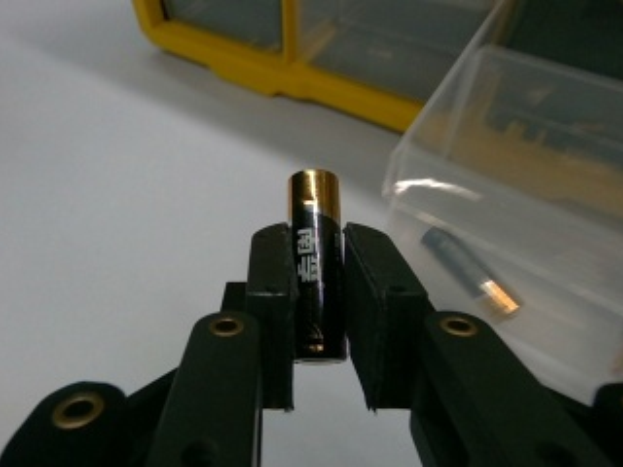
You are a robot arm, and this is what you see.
- further back: the point at (382, 181) or the point at (314, 191): the point at (382, 181)
- the battery seen at (318, 267) depth from viewpoint: 9.7cm
- camera-to-point at (156, 409) distance: 6.5cm
- line length the point at (405, 28) to the battery seen at (318, 267): 18.7cm
- the point at (152, 34) camera range: 32.0cm
- the point at (405, 28) depth value: 23.3cm
